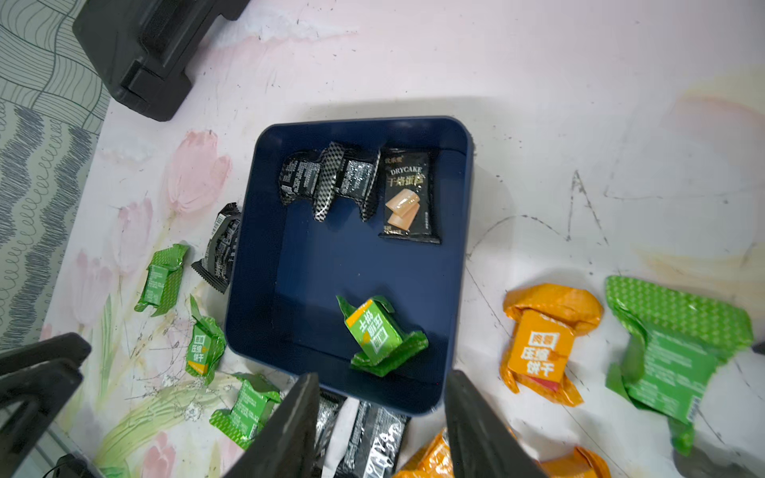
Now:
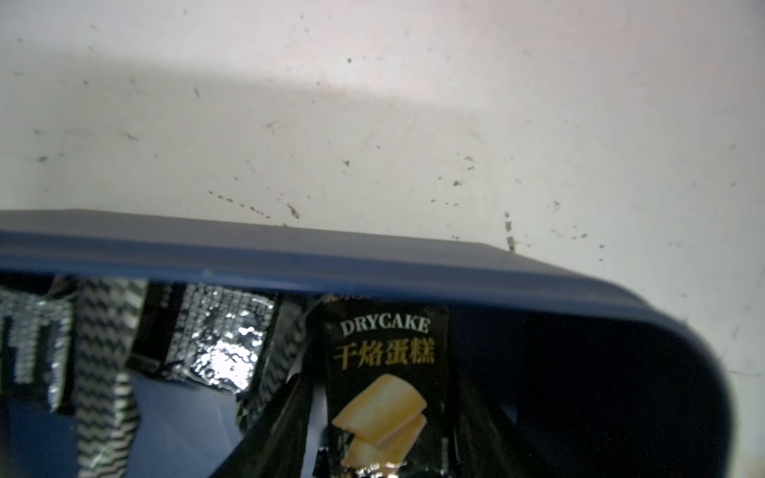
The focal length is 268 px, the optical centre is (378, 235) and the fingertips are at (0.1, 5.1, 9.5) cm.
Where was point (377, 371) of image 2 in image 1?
[402, 187]
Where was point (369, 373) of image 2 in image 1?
[399, 188]
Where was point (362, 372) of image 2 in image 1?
[397, 187]
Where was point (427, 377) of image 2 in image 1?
[419, 189]
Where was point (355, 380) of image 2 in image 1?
[395, 190]
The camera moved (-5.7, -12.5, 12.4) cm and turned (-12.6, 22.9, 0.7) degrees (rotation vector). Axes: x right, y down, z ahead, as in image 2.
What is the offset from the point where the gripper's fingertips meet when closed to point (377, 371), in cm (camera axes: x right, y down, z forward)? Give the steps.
Same point in image 1: (402, 187)
Lens distortion: small, but non-square pixels can throw off triangulation
Estimated depth ≈ 7.6 cm
Right of the camera ≈ 0.0 cm
Down from the camera ≈ 3.6 cm
Offset = (right, down, depth) - fingertips = (0.0, 3.6, 7.6) - (0.1, 5.1, 9.5) = (-0.1, -1.5, -1.9) cm
Is that point where the fingertips would close? no
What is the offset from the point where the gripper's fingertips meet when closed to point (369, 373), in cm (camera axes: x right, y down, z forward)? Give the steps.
Same point in image 1: (399, 188)
Lens distortion: small, but non-square pixels can throw off triangulation
Estimated depth ≈ 7.6 cm
Right of the camera ≈ -0.2 cm
Down from the camera ≈ 3.7 cm
Offset = (right, down, depth) - fingertips = (-0.2, 3.7, 7.6) - (0.1, 5.1, 9.5) = (-0.3, -1.4, -1.9) cm
Is that point where the fingertips would close? no
